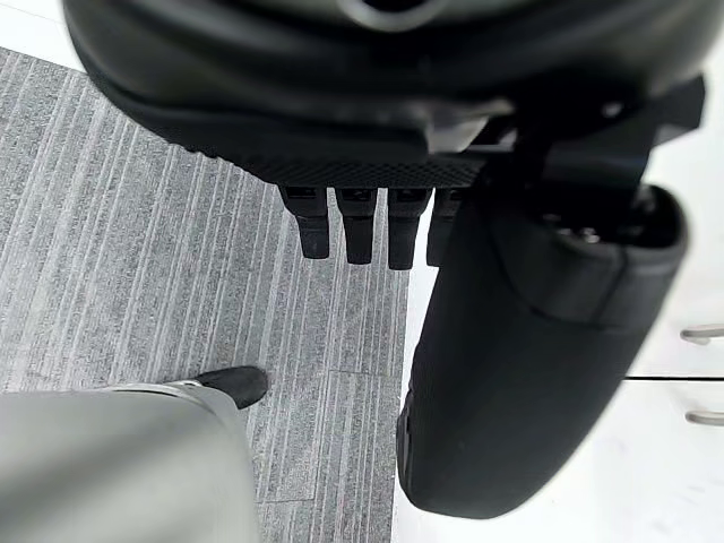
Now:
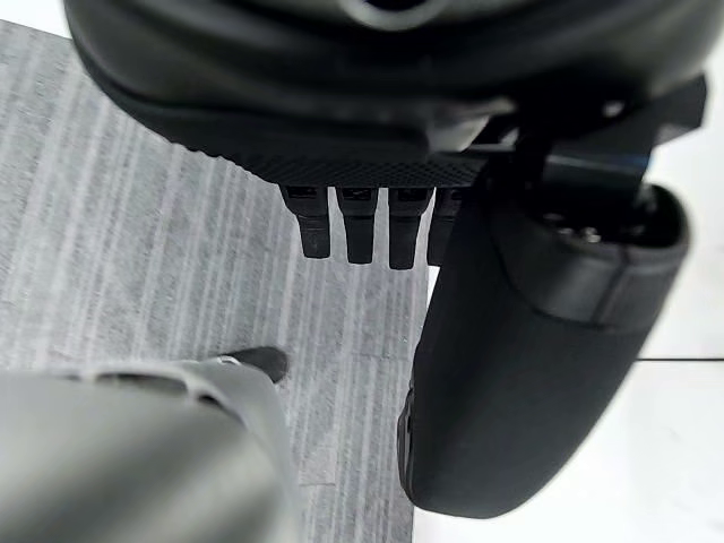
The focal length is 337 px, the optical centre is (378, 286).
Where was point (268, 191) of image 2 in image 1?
[253, 214]
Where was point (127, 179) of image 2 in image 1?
[113, 201]
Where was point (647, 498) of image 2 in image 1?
[597, 503]
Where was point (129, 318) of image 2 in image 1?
[110, 337]
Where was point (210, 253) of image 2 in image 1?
[194, 274]
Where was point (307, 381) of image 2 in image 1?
[287, 398]
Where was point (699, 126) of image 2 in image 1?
on the gripper
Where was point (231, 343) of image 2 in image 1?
[212, 361]
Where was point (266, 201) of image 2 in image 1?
[251, 224]
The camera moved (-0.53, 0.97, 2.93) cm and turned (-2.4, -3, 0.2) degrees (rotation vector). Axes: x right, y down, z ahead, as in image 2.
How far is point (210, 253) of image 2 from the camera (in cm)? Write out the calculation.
In image 1: (194, 274)
Lens distortion: small
Corrected for the turn = (194, 274) rotated by (2.4, 3, -0.2) degrees = (216, 261)
Disparity in y = 261 - 253 = 8 px, too small to triangulate
Depth: about 55.0 cm
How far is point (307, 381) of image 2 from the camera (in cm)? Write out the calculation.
In image 1: (287, 398)
Lens distortion: small
Corrected for the turn = (287, 398) rotated by (2.4, 3, -0.2) degrees = (307, 382)
Disparity in y = 382 - 381 = 1 px, too small to triangulate
Depth: about 57.0 cm
